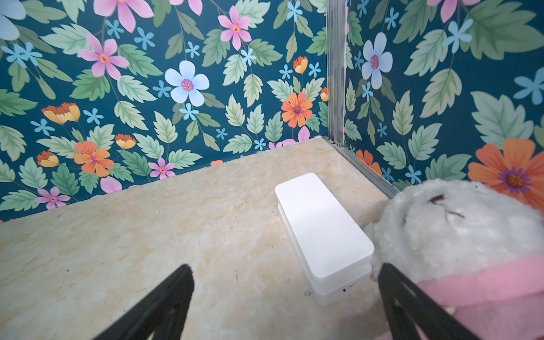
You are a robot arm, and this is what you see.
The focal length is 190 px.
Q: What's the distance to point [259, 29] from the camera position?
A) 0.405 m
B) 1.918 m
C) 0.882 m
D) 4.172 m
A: A
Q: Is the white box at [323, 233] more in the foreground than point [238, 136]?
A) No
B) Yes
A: B
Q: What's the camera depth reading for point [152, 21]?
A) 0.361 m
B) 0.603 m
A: A
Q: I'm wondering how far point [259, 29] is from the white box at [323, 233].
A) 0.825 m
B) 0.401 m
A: B
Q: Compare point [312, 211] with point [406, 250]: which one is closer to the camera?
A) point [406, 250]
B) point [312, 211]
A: A
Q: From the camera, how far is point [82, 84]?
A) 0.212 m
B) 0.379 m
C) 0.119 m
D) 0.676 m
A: B
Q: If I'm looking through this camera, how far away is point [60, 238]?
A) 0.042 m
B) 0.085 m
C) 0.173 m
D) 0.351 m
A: D
